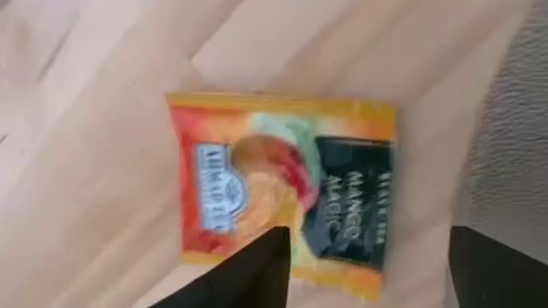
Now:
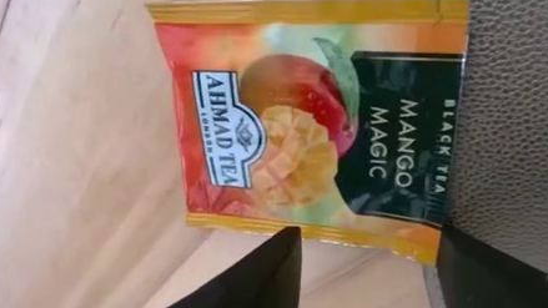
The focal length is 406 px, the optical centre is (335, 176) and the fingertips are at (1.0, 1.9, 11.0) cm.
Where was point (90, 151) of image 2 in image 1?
[92, 180]
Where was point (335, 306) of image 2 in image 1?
out of view
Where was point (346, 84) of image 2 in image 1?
[310, 159]
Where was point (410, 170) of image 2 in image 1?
[358, 225]
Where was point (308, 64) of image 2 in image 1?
[282, 143]
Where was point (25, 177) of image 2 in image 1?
[33, 196]
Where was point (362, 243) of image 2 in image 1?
[321, 281]
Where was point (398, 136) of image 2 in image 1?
[349, 199]
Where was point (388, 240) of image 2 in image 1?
[341, 279]
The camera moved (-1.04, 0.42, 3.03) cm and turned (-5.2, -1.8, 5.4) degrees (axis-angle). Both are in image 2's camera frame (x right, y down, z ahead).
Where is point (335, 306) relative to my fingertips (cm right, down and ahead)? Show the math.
Match in image 1: out of view, so can't triangulate
Estimated depth ≈ 12.6 cm
Right of the camera = (x − centre x) × depth / focal length = (335 − 335) × 12.6 / 406 = 0.0 cm
Down from the camera = (y − centre y) × depth / focal length = (306 − 176) × 12.6 / 406 = 4.0 cm
Offset = (right, down, depth) − fingertips = (0.0, 4.0, 12.6) − (1.0, 1.9, 11.0) = (-1.0, 2.1, 1.6) cm
Between the fingers? no
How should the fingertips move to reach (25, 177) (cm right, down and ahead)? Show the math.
Match in image 1: (33, 196)
Lens distortion: small
Without the rotation = (33, 196) rotated by (5.2, 1.8, -5.4) degrees = (55, 186)
Shift in x = 55 − 25 = 30 px
Pixels from centre = 55 − 335 = -280 px
Depth = (focal length × move right − pixels from centre × move ahead) / shift = (406 × (-1.04) − (-280) × 3.03) / 30 = (-422.24 − (-848.4)) / 30 = 426.16 / 30 = 14.2 cm
Right of the camera ≈ -11.0 cm
Down from the camera ≈ 0.0 cm
Offset = (right, down, depth) − fingertips = (-11.0, 0.0, 14.2) − (1.0, 1.9, 11.0) = (-12.0, -1.9, 3.2) cm
Between the fingers? no
